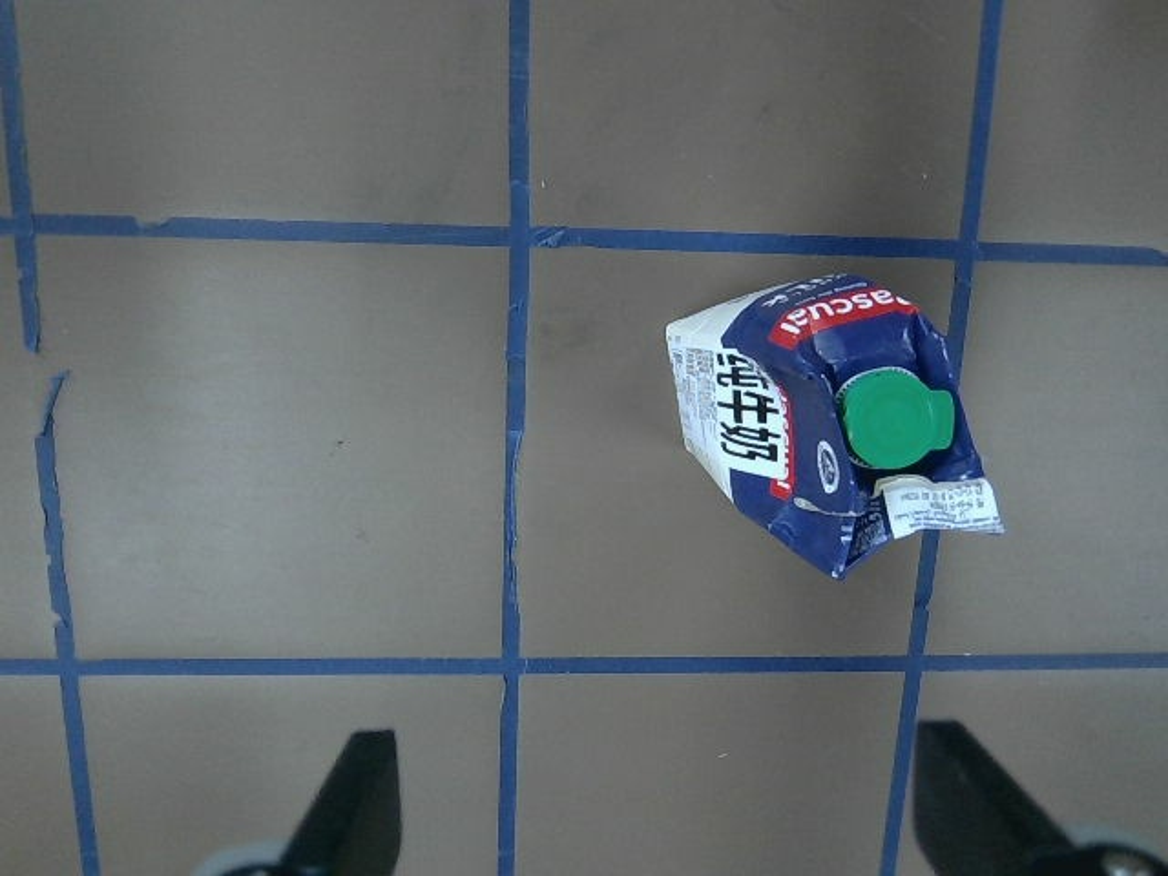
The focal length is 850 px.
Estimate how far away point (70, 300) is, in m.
0.420
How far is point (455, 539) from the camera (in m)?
0.459
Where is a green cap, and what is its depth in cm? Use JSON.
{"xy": [895, 420], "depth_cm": 26.5}
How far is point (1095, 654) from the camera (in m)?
0.500
